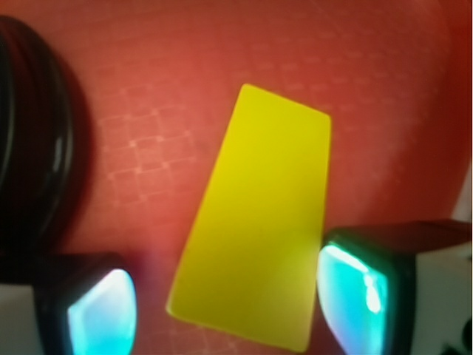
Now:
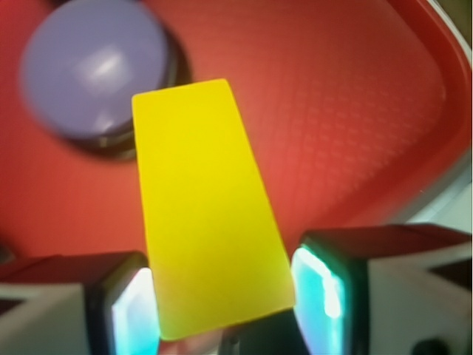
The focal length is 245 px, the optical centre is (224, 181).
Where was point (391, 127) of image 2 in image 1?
[405, 43]
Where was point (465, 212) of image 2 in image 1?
out of view
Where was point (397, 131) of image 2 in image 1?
[414, 46]
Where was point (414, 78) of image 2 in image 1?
out of view
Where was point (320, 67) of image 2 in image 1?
out of view
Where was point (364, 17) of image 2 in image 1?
out of view
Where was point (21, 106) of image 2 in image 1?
out of view
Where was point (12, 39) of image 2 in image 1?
out of view
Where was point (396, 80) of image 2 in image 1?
out of view
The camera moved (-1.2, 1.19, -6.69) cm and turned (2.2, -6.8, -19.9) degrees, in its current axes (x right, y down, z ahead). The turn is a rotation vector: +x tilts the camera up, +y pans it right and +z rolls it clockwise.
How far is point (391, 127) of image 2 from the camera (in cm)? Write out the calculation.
Match in image 1: (405, 43)
Lens distortion: too large to triangulate
Depth by eye ≈ 14.1 cm
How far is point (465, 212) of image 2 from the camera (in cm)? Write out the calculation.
Match in image 1: out of view, so can't triangulate
Depth by eye ≈ 13.4 cm
